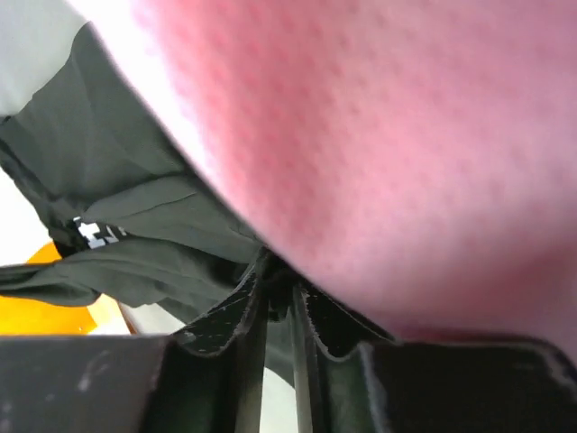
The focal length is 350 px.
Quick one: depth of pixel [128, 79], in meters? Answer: 0.157 meters.
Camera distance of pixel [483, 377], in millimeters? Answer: It's 32 millimeters away.
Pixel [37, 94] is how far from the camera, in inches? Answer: Looks like 9.8 inches.
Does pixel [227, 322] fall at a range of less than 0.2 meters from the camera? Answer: Yes
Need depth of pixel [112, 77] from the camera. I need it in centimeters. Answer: Maybe 17.1 centimeters.
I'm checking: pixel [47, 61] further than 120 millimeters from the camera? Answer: Yes
